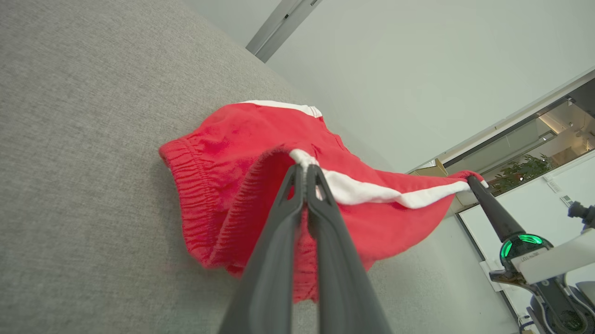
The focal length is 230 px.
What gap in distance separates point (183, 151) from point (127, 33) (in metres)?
0.138

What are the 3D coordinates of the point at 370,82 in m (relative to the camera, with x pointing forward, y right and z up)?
(0.812, 0.259, 0.272)

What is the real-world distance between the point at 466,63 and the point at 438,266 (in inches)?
28.42

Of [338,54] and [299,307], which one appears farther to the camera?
[338,54]

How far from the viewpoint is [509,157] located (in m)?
3.270

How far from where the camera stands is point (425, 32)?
2.294 feet

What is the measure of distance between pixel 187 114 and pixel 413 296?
40.6cm

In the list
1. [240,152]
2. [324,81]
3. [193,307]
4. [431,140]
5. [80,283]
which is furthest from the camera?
[431,140]

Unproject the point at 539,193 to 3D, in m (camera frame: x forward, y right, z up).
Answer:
(2.681, 2.992, -0.454)

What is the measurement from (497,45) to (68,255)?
3.682 feet

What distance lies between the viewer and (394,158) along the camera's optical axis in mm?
1158

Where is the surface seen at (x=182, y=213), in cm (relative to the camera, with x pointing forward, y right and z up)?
(14.4, -7.5, -3.6)

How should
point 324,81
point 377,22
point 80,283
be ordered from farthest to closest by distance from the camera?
point 324,81 → point 377,22 → point 80,283

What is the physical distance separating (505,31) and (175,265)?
1.081 m

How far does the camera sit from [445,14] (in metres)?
0.663

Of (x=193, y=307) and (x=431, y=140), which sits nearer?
(x=193, y=307)

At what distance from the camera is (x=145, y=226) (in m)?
0.135

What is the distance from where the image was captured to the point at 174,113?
0.621 feet

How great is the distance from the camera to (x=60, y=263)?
102mm

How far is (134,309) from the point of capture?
11.5cm

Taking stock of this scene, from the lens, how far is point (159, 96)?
0.615 ft

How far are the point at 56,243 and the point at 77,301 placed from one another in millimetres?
30

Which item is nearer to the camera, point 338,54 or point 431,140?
point 338,54
